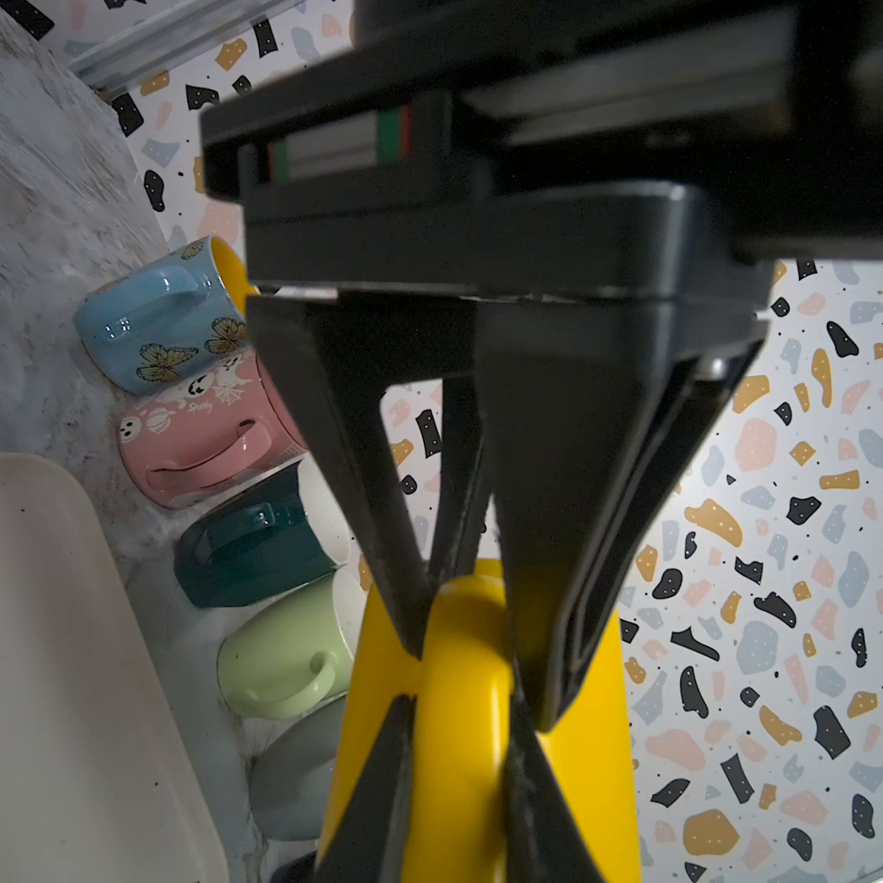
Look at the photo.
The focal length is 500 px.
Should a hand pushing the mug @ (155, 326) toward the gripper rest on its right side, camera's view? No
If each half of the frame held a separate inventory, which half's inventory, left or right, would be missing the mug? Right
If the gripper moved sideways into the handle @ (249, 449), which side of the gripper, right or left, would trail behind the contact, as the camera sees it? Right
